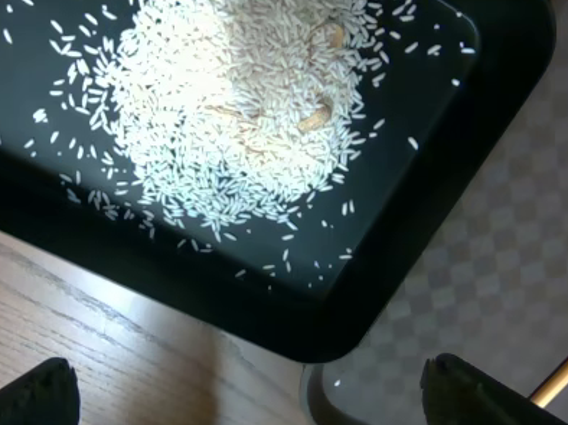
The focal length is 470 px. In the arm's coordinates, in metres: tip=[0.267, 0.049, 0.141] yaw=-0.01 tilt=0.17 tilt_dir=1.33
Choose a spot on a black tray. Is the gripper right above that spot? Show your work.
Black tray: pixel (426, 203)
Going straight down, the gripper lands at: (234, 197)
Gap right in the picture ≈ 0.091 m
Gap up in the picture ≈ 0.002 m
Picture right, in the arm's axes = (cos(yaw), sin(yaw)) = (cos(-0.01), sin(-0.01)) = (1.000, -0.010)
Picture up, in the arm's axes = (-sin(yaw), cos(yaw)) = (0.010, 1.000)
Move = gap right × picture right + gap up × picture up = 0.091 × (1.000, -0.010) + 0.002 × (0.010, 1.000) = (0.091, 0.001) m
Goal = tip + move = (0.267, 0.049) + (0.091, 0.001) = (0.358, 0.050) m
Length of the move = √(0.091² + 0.001²) = 0.091 m
Lined up (within 0.02 m)? 0.091 ≥ 0.02, so no
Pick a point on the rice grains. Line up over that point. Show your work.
Rice grains: pixel (244, 87)
Going straight down, the gripper lands at: (234, 197)
Gap right in the picture ≈ 0.003 m
Gap up in the picture ≈ 0.054 m
Picture right, in the arm's axes = (cos(yaw), sin(yaw)) = (cos(-0.01), sin(-0.01)) = (1.000, -0.010)
Picture up, in the arm's axes = (-sin(yaw), cos(yaw)) = (0.010, 1.000)
Move = gap right × picture right + gap up × picture up = 0.003 × (1.000, -0.010) + 0.054 × (0.010, 1.000) = (0.004, 0.054) m
Goal = tip + move = (0.267, 0.049) + (0.004, 0.054) = (0.271, 0.103) m
Length of the move = √(0.004² + 0.054²) = 0.054 m
Already lined up (within 0.02 m)? 0.054 ≥ 0.02, so no
